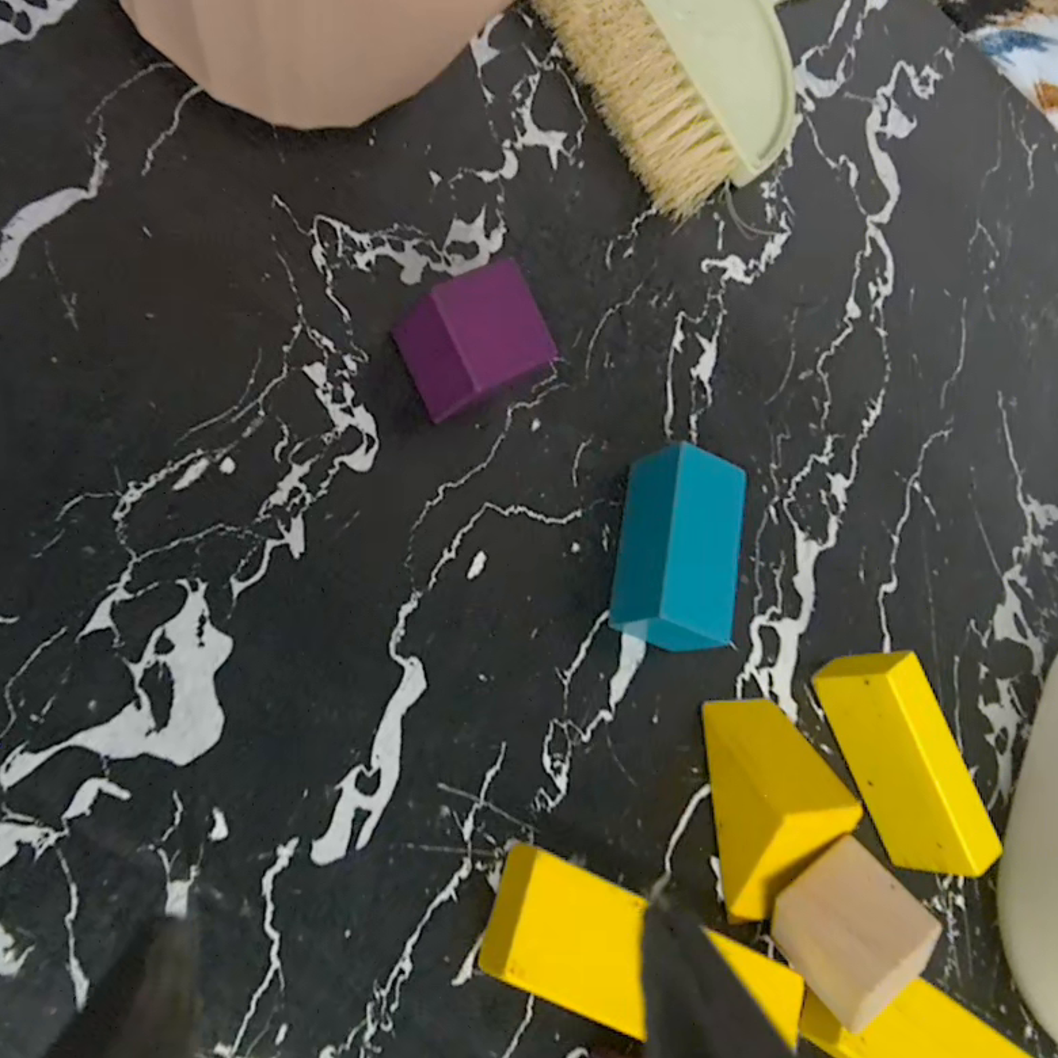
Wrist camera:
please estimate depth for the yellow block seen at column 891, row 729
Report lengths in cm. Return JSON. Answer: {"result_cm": 27.2}
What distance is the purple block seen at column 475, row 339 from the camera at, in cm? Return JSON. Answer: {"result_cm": 23.9}
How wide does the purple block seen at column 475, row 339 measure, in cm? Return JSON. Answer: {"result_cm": 3.8}
